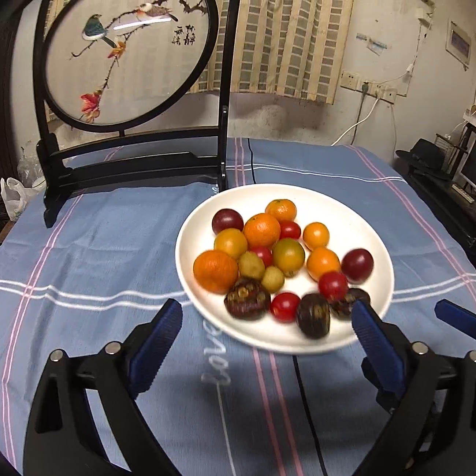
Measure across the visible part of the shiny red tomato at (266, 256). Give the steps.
Physical size ≈ 2.4 cm
Edge pixels: (257, 246), (272, 263)
Size in the image = sqrt((272 - 257)^2 + (263 - 246)^2) = 23 px
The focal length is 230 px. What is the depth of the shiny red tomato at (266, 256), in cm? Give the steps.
Depth = focal length * physical size / size in the image = 230 * 2.4 / 23 = 24.0 cm
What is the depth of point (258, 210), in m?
0.324
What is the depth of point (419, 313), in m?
0.231
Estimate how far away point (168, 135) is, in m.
0.301
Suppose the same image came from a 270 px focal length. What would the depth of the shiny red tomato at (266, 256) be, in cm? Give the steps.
Depth = focal length * physical size / size in the image = 270 * 2.4 / 23 = 28.2 cm
